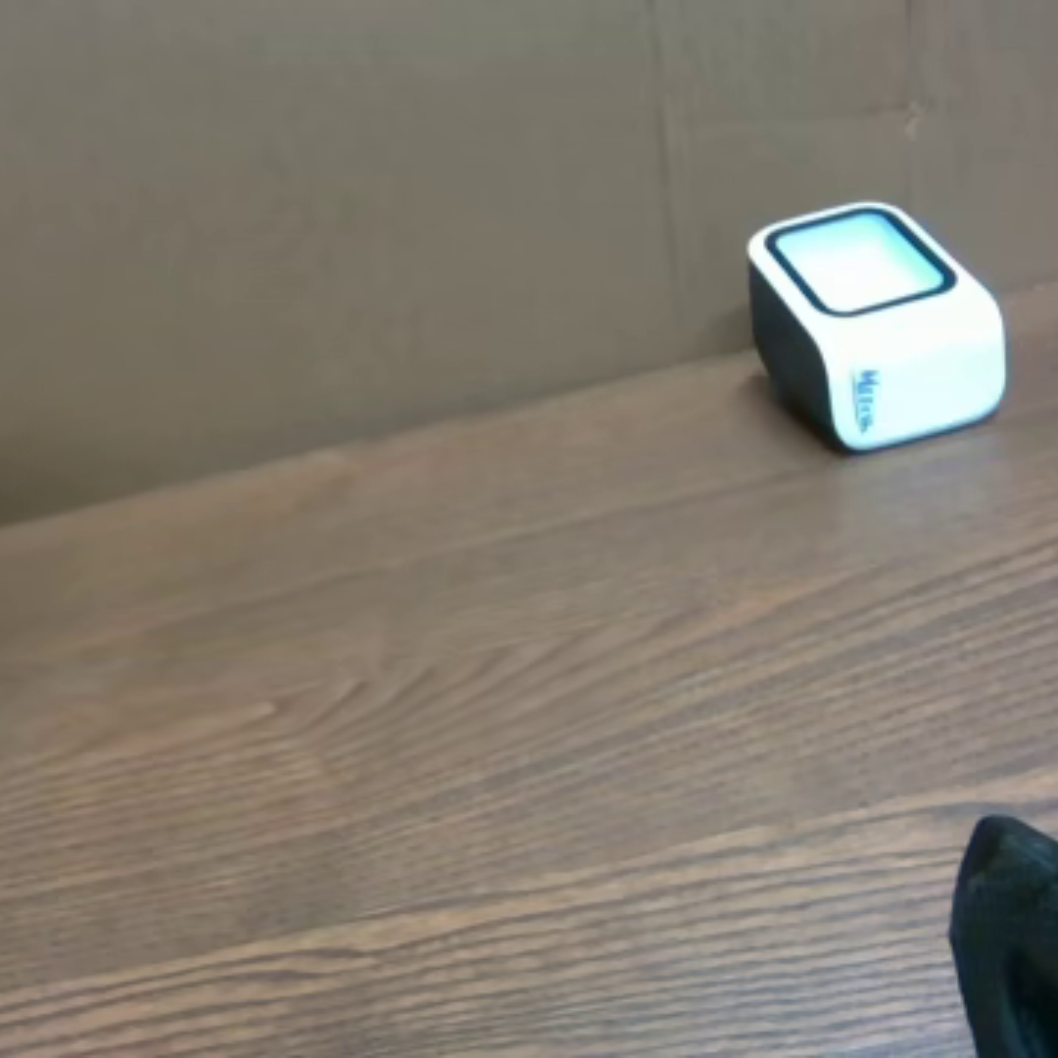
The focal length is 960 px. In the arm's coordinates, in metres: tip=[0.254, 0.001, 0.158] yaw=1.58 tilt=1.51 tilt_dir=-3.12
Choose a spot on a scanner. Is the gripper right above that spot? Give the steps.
Scanner: pixel (877, 327)
Going straight down, the gripper lands: below the picture
Gap right in the picture ≈ 0.192 m
Gap up in the picture ≈ 0.379 m
Picture right, in the arm's axes = (cos(yaw), sin(yaw)) = (cos(1.58), sin(1.58)) = (-0.009, 1.000)
Picture up, in the arm's axes = (-sin(yaw), cos(yaw)) = (-1.000, -0.009)
Move = gap right × picture right + gap up × picture up = 0.192 × (-0.009, 1.000) + 0.379 × (-1.000, -0.009) = (-0.381, 0.189) m
New position = tip + move = (0.254, 0.001) + (-0.381, 0.189) = (-0.127, 0.190) m
Length of the move = √((-0.381)² + 0.189²) = 0.425 m
Lined up (within 0.02 m)? 0.425 ≥ 0.02, so no
